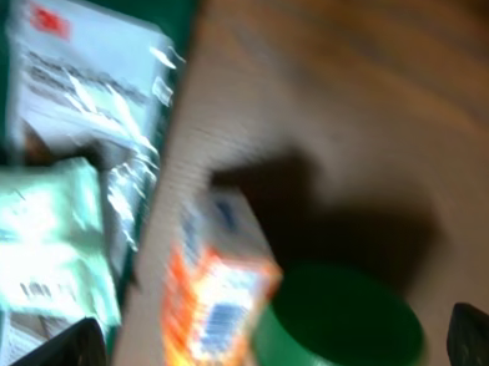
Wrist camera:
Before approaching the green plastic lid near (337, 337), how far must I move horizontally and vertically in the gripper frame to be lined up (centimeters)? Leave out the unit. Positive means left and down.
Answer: (-2.6, 3.5)
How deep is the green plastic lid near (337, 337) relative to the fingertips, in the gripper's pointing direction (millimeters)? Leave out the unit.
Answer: 40
